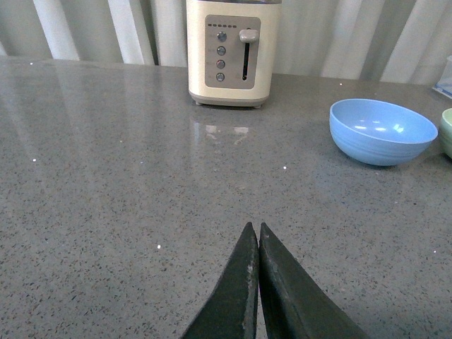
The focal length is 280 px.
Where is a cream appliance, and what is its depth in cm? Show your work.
Pixel: (231, 33)
Edge pixels: (188, 53), (274, 53)
Apparent size = 274 - 188 = 86 px
Physical size ≈ 14.2 cm
Distance from the camera = focal length × physical size / apparent size = 280 × 14.2 / 86 = 46.2 cm
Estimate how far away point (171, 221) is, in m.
0.281
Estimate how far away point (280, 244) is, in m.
0.087
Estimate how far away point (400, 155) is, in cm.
33.5
